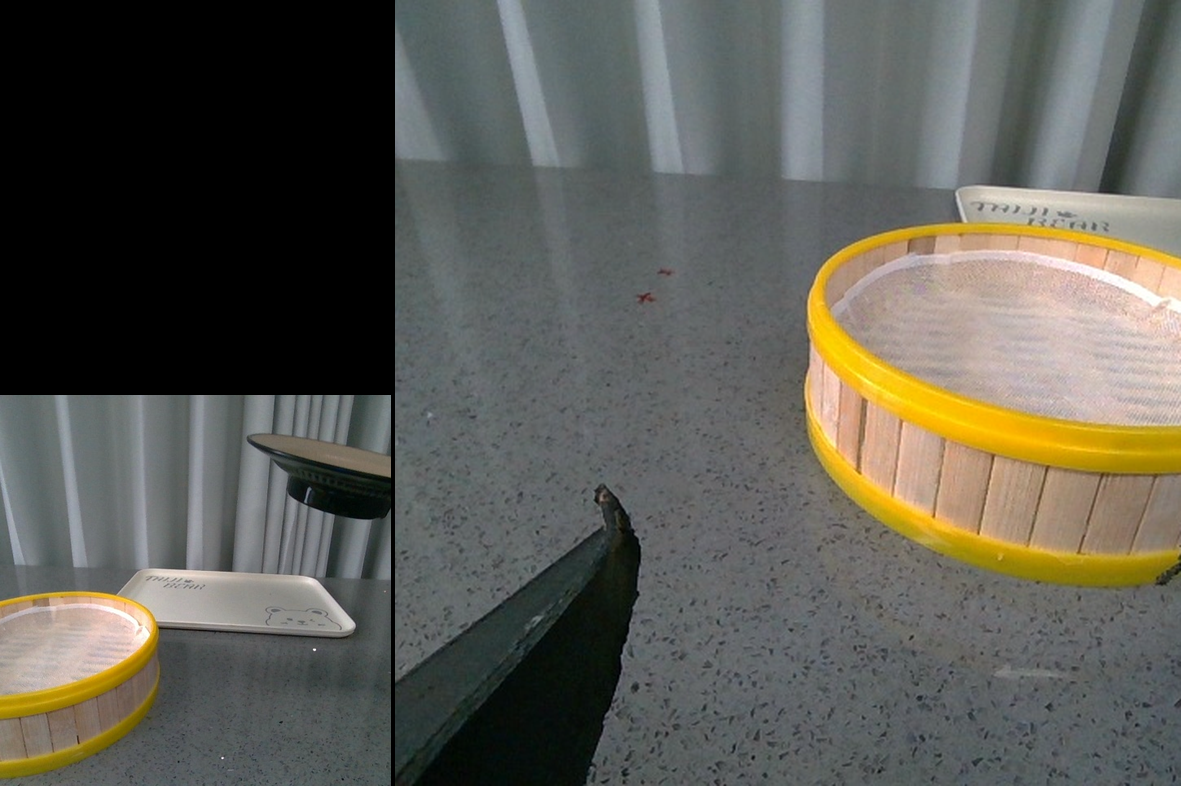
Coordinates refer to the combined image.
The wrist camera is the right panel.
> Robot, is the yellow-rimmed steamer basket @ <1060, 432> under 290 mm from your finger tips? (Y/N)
Y
